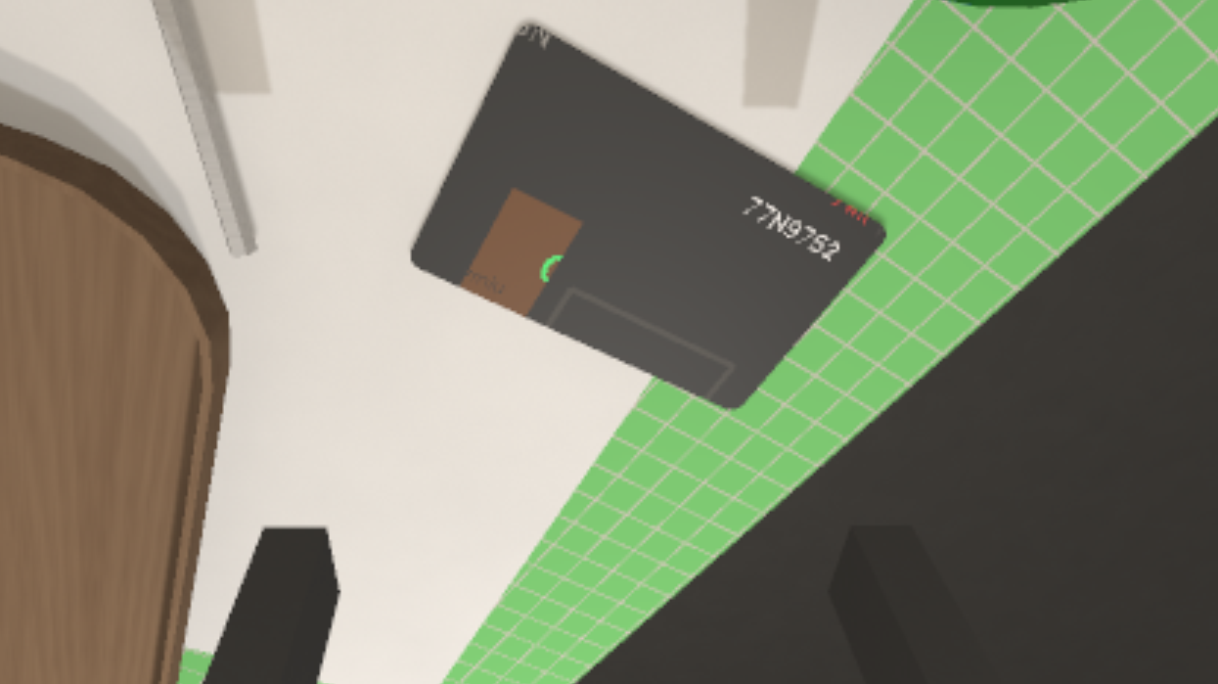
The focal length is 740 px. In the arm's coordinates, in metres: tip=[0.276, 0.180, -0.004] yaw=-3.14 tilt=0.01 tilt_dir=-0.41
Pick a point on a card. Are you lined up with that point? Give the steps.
Card: at (638, 227)
Going straight down, the gripper lands at: (571, 334)
Offset right in the picture ≈ 0.013 m
Offset up in the picture ≈ 0.026 m
Picture right, in the arm's axes = (cos(yaw), sin(yaw)) = (cos(-3.14), sin(-3.14)) = (-1.000, -0.002)
Picture up, in the arm's axes = (-sin(yaw), cos(yaw)) = (0.002, -1.000)
Move = offset right × picture right + offset up × picture up = 0.013 × (-1.000, -0.002) + 0.026 × (0.002, -1.000) = (-0.013, -0.026) m
New position = tip + move = (0.276, 0.180) + (-0.013, -0.026) = (0.263, 0.154) m
Distance to move = √((-0.013)² + (-0.026)²) = 0.029 m
Lined up (within 0.02 m)? 0.029 ≥ 0.02, so no
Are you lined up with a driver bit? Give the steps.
Driver bit: at (171, 10)
Going straight down, the gripper lands at: (571, 334)
Offset right in the picture ≈ -0.071 m
Offset up in the picture ≈ 0.066 m
Picture right, in the arm's axes = (cos(yaw), sin(yaw)) = (cos(-3.14), sin(-3.14)) = (-1.000, -0.002)
Picture up, in the arm's axes = (-sin(yaw), cos(yaw)) = (0.002, -1.000)
Move = offset right × picture right + offset up × picture up = -0.071 × (-1.000, -0.002) + 0.066 × (0.002, -1.000) = (0.071, -0.066) m
New position = tip + move = (0.276, 0.180) + (0.071, -0.066) = (0.347, 0.114) m
Distance to move = √(0.071² + (-0.066)²) = 0.097 m
Lined up (within 0.02 m)? 0.097 ≥ 0.02, so no
